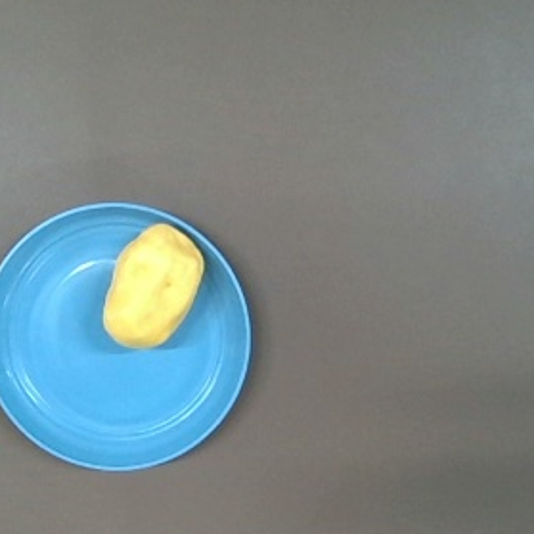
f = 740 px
Input: Compared with the spot now at the image centre, does the yellow potato slip out of the picture later or earlier when the camera turns left?
(1) later
(2) earlier
Output: 1
Input: Pulling the light-blue plate at (66, 381) to centre it in the picture: is the leading edge its right or left side?
(1) left
(2) right
Output: 2
Input: Would tapping the light-blue plate at (66, 381) from the left move it closer to the middle of the image?
(1) yes
(2) no
Output: 1
